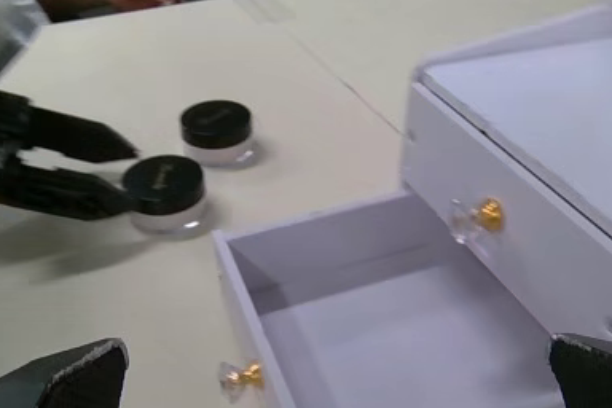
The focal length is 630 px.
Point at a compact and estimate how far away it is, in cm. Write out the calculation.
Location: (164, 187)
Edge pixels: (131, 198), (204, 189)
Size in the image = √((204 - 131)² + (198 - 189)²) = 74 px
Physical size ≈ 4.4 cm
Distance from the camera = focal length × physical size / size in the image = 630 × 4.4 / 74 = 37.5 cm
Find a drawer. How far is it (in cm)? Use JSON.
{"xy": [579, 282], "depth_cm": 21.4}
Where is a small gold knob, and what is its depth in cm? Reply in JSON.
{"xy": [236, 378], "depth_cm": 26.5}
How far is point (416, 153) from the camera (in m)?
0.296
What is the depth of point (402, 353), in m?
0.306
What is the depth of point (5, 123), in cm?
35.7
